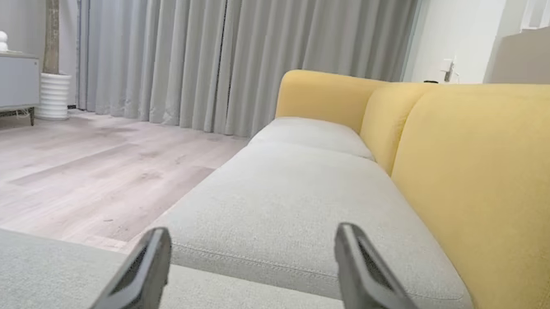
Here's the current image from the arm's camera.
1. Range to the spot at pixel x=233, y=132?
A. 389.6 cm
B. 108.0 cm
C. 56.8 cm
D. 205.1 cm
A
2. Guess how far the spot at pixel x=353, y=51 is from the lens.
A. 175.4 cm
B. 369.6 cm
B
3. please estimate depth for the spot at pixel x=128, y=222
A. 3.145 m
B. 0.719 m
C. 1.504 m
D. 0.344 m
C
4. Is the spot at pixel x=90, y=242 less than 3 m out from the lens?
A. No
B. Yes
B
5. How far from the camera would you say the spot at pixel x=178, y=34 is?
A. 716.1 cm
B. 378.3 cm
B
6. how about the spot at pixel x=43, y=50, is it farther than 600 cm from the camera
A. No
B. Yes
A
